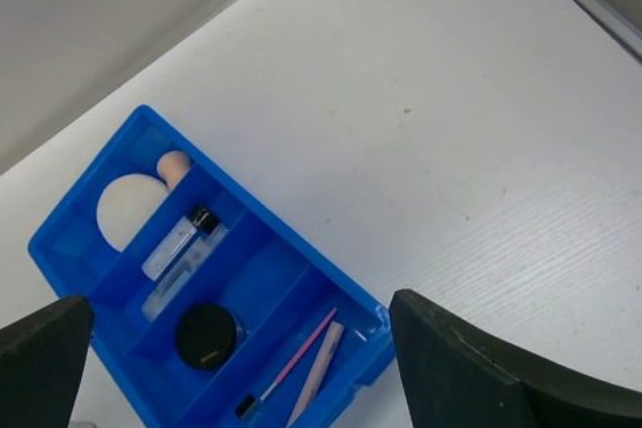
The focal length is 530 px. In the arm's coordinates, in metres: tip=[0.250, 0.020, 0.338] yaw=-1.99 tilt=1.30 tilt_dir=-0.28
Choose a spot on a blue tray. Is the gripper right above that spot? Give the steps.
Blue tray: pixel (265, 274)
Spot straight below the gripper: (434, 396)
Gap right in the image ≈ -0.139 m
Gap up in the image ≈ 0.118 m
Image right, in the arm's axes = (cos(yaw), sin(yaw)) = (cos(-1.99), sin(-1.99)) = (-0.407, -0.913)
Image up, in the arm's axes = (-sin(yaw), cos(yaw)) = (0.913, -0.407)
Move = gap right × image right + gap up × image up = -0.139 × (-0.407, -0.913) + 0.118 × (0.913, -0.407) = (0.164, 0.079) m
New position = tip + move = (0.250, 0.020) + (0.164, 0.079) = (0.414, 0.099) m
Length of the move = √(0.164² + 0.079²) = 0.182 m
Lined up (within 0.02 m)? 0.182 ≥ 0.02, so no
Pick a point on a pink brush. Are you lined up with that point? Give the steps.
Pink brush: pixel (250, 404)
Spot straight below the gripper: (434, 396)
Gap right in the image ≈ -0.157 m
Gap up in the image ≈ 0.000 m
Image right, in the arm's axes = (cos(yaw), sin(yaw)) = (cos(-1.99), sin(-1.99)) = (-0.407, -0.913)
Image up, in the arm's axes = (-sin(yaw), cos(yaw)) = (0.913, -0.407)
Move = gap right × image right + gap up × image up = -0.157 × (-0.407, -0.913) + 0.000 × (0.913, -0.407) = (0.064, 0.143) m
New position = tip + move = (0.250, 0.020) + (0.064, 0.143) = (0.314, 0.163) m
Length of the move = √(0.064² + 0.143²) = 0.157 m
Lined up (within 0.02 m)? 0.157 ≥ 0.02, so no
